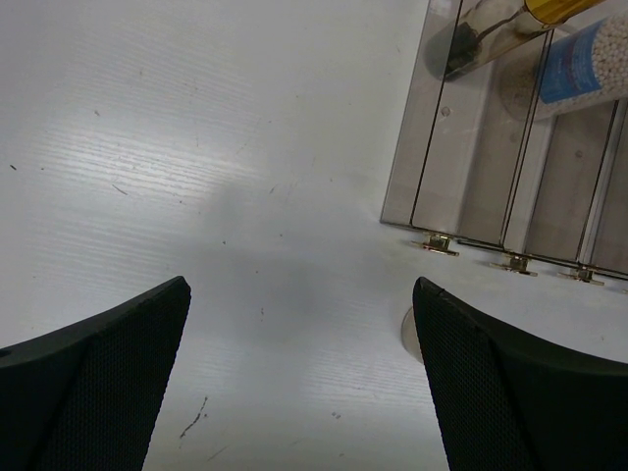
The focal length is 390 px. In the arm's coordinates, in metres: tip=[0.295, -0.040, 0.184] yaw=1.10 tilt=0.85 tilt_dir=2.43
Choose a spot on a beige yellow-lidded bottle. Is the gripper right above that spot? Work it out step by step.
Beige yellow-lidded bottle: pixel (496, 26)
Going straight down, the gripper lands at: (253, 246)
Gap right in the image ≈ 0.158 m
Gap up in the image ≈ 0.157 m
Image right, in the arm's axes = (cos(yaw), sin(yaw)) = (cos(1.10), sin(1.10)) = (0.454, 0.891)
Image up, in the arm's axes = (-sin(yaw), cos(yaw)) = (-0.891, 0.454)
Move = gap right × image right + gap up × image up = 0.158 × (0.454, 0.891) + 0.157 × (-0.891, 0.454) = (-0.068, 0.212) m
New position = tip + move = (0.295, -0.040) + (-0.068, 0.212) = (0.227, 0.172) m
Length of the move = √((-0.068)² + 0.212²) = 0.223 m
Lined up (within 0.02 m)? 0.223 ≥ 0.02, so no
